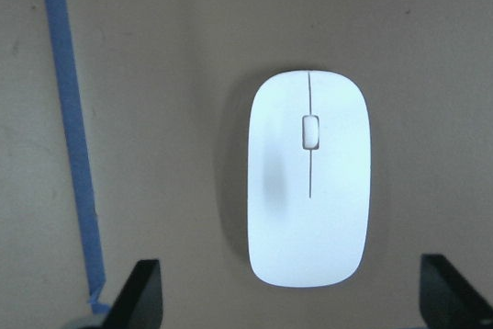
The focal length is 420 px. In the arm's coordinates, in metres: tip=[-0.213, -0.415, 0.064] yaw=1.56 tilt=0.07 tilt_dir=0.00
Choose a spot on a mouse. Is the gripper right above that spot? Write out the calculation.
Mouse: at (308, 195)
Where the gripper would land: (281, 217)
Gap right in the picture ≈ 0.013 m
Gap up in the picture ≈ 0.011 m
Picture right, in the arm's axes = (cos(yaw), sin(yaw)) = (cos(1.56), sin(1.56)) = (0.011, 1.000)
Picture up, in the arm's axes = (-sin(yaw), cos(yaw)) = (-1.000, 0.011)
Move = gap right × picture right + gap up × picture up = 0.013 × (0.011, 1.000) + 0.011 × (-1.000, 0.011) = (-0.011, 0.013) m
New position = tip + move = (-0.213, -0.415) + (-0.011, 0.013) = (-0.224, -0.402) m
Distance to move = √((-0.011)² + 0.013²) = 0.017 m
Lined up (within 0.02 m)? 0.017 < 0.02, so yes
